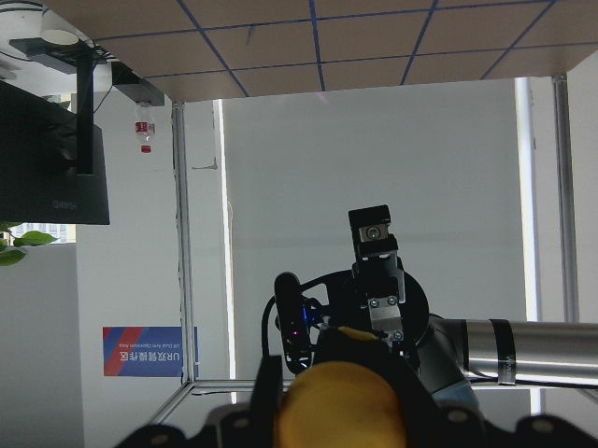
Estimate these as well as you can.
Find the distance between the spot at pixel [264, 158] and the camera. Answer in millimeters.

approximately 2524 millimeters

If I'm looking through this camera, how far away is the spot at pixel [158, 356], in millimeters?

approximately 2567 millimeters

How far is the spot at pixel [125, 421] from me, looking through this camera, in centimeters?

approximately 259.3 centimeters

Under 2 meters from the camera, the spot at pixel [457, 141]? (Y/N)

N

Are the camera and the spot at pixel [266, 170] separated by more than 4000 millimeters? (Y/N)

N

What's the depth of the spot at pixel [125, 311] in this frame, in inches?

approximately 102.0 inches

